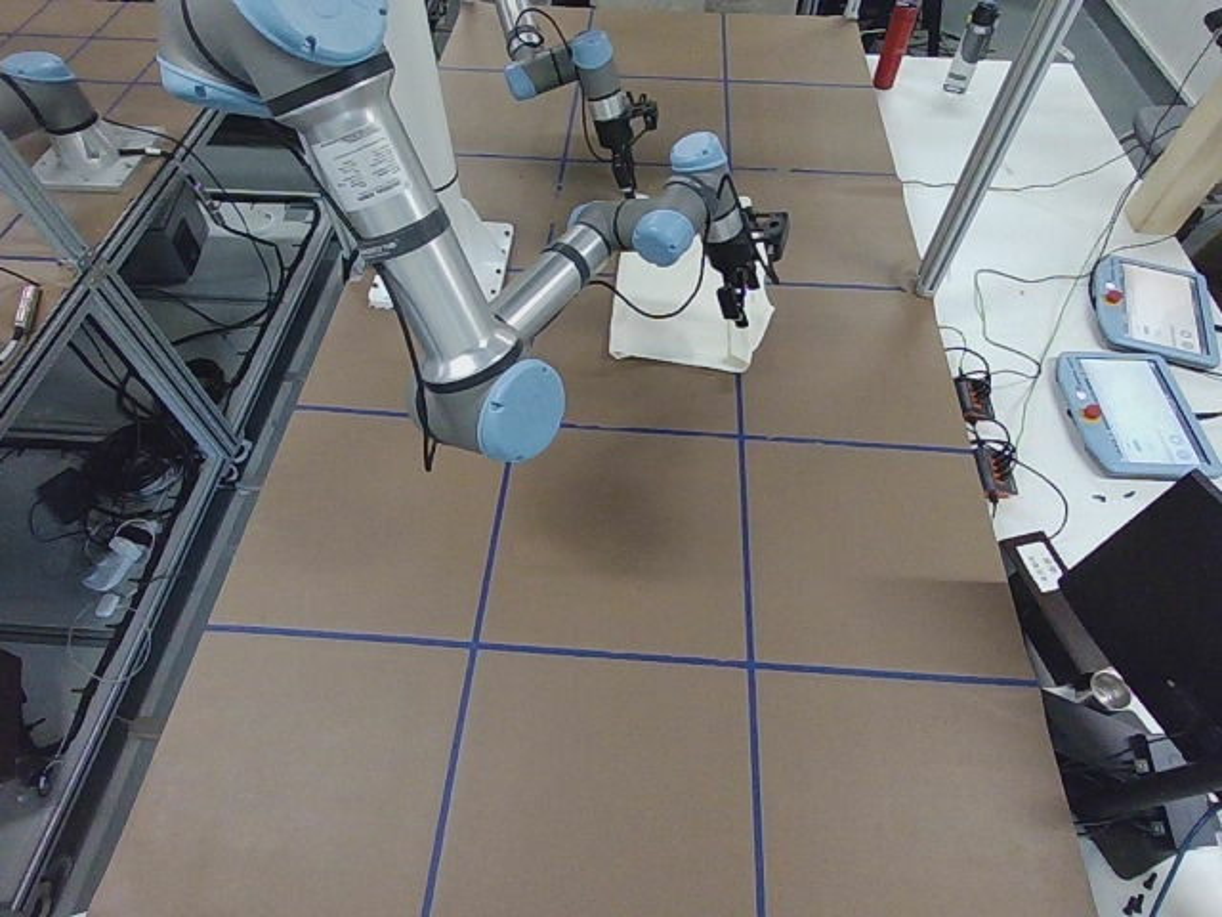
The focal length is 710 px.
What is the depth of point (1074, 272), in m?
1.636
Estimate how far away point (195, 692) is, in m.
0.984
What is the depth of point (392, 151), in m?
0.631
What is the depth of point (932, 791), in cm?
91.3
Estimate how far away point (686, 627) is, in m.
1.040
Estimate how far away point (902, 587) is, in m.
1.078
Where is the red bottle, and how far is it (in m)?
(898, 35), 1.975 m
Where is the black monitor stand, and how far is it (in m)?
(1125, 642), 0.931 m
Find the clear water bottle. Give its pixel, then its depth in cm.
(974, 41), 197.3 cm
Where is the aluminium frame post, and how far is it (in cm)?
(1047, 37), 101.9 cm
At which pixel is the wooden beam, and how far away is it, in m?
(1186, 170), 1.583 m
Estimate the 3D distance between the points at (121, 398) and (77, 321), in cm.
79.0
